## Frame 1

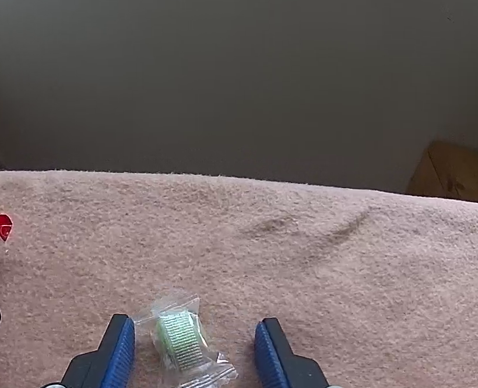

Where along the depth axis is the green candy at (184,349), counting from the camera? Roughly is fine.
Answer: Roughly 4 inches from the viewpoint.
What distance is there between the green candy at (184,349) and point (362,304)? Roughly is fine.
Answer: They're about 3 inches apart.
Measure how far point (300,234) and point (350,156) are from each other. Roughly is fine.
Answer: About 24 inches.
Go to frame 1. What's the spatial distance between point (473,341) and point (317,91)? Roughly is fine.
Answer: ~22 inches
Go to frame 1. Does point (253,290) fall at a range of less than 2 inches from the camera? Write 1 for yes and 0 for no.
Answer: 0
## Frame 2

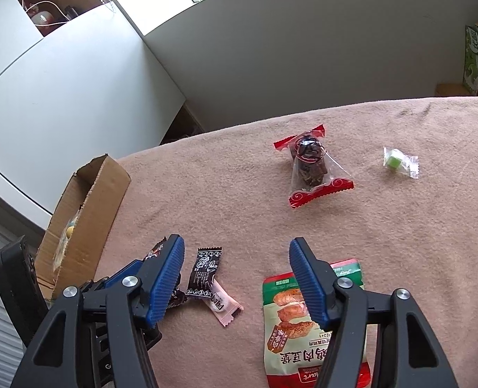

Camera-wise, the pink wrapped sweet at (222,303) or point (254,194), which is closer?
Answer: The pink wrapped sweet at (222,303), it seems.
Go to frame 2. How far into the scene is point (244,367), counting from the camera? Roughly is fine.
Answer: 5 inches from the camera.
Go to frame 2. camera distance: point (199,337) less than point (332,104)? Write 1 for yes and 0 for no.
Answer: 1
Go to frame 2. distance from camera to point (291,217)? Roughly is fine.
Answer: Looks like 7 inches.
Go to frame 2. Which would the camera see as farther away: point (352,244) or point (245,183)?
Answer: point (245,183)
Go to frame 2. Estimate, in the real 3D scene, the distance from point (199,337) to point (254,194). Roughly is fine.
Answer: That's roughly 6 inches.
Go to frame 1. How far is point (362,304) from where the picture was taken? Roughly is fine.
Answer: I'd estimate 5 inches.
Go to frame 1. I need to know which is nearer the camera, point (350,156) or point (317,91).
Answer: Point (317,91), I think.
